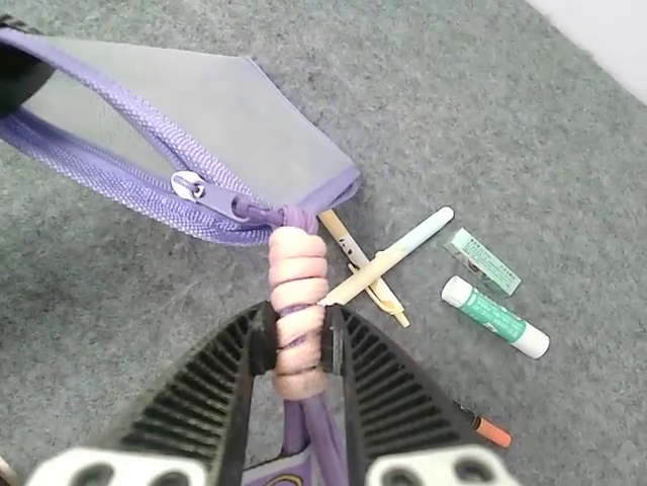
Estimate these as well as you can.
Looking at this picture, how long is the green glue stick at <495, 317> in centimetres?
Answer: The real-world length of the green glue stick at <495, 317> comes to approximately 8.4 cm.
Tell me how far into the scene the cream pen at <389, 261> sits, measured from the camera. Use centimetres.
Answer: The image puts the cream pen at <389, 261> at a depth of 32.3 cm.
Give me the range from the camera to the green glue stick at <495, 317>. Use centimetres.
Answer: From where the picture was taken, the green glue stick at <495, 317> is about 32.2 cm away.
Can I get the width of the green glue stick at <495, 317> in centimetres?
Answer: Measured across, the green glue stick at <495, 317> comes to 1.9 cm.
Tell me the distance from the camera to the green eraser at <485, 261>. Use centimetres.
Answer: The depth of the green eraser at <485, 261> is 33.7 cm.
